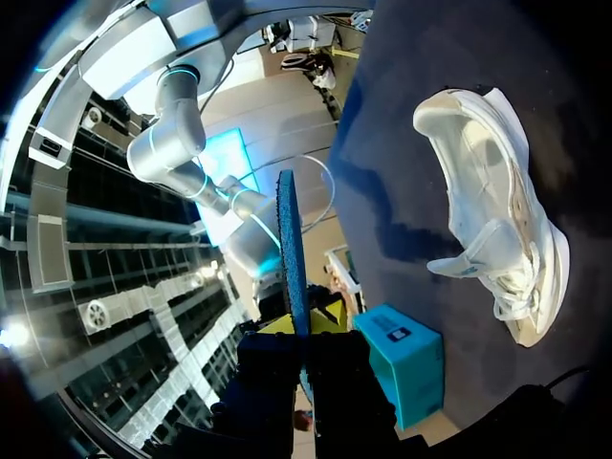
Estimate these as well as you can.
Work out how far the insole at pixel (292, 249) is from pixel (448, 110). 16 cm
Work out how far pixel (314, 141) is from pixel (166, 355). 510 cm
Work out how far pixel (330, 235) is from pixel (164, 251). 468 cm
